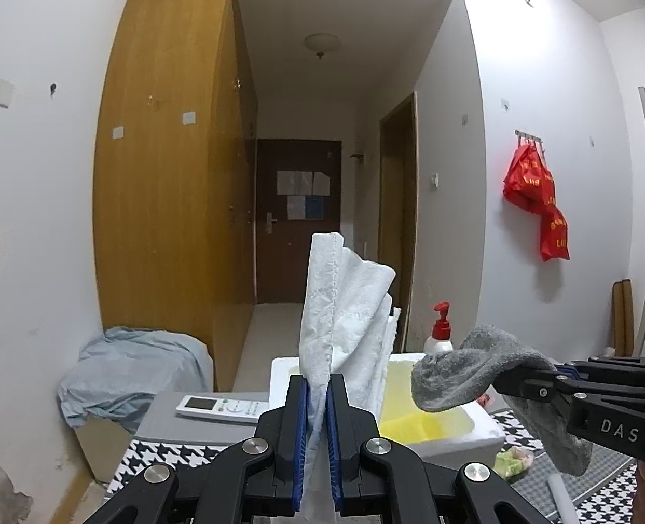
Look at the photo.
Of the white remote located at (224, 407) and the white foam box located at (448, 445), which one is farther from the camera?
the white remote
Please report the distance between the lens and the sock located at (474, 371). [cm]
about 16.4 cm
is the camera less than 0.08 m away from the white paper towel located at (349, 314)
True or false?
false
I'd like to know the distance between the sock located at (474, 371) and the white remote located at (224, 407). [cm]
about 42.7 cm
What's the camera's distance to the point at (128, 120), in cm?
about 119.6 cm
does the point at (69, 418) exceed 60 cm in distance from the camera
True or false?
true
